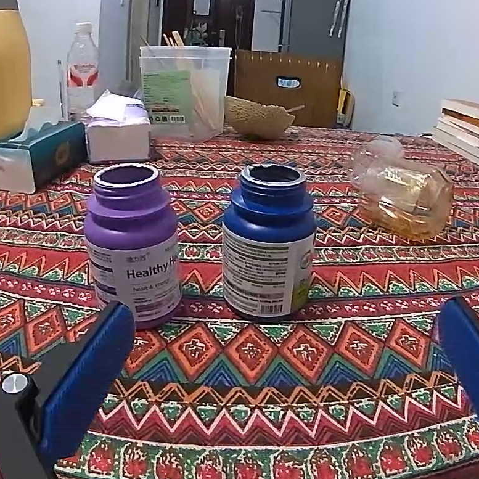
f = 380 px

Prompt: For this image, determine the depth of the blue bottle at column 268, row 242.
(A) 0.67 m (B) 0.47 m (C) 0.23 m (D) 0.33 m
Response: C

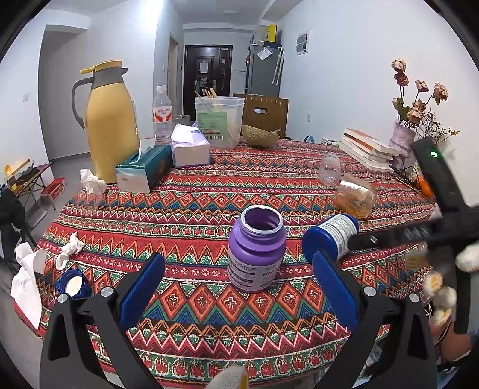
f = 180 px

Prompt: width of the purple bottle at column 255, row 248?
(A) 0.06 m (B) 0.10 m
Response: A

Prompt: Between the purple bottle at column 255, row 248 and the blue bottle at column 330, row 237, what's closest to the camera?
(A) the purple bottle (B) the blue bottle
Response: A

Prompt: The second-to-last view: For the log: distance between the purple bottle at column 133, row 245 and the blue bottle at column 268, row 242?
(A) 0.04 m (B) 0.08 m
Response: B

